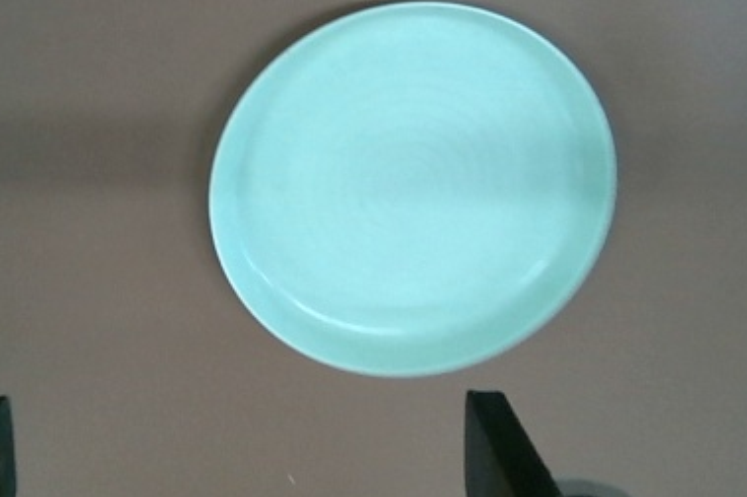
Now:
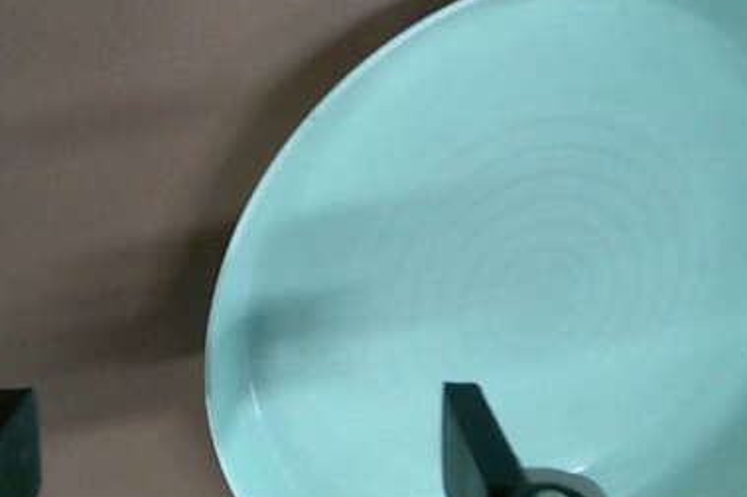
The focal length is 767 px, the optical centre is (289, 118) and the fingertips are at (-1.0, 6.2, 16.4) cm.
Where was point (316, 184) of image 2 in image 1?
[285, 94]
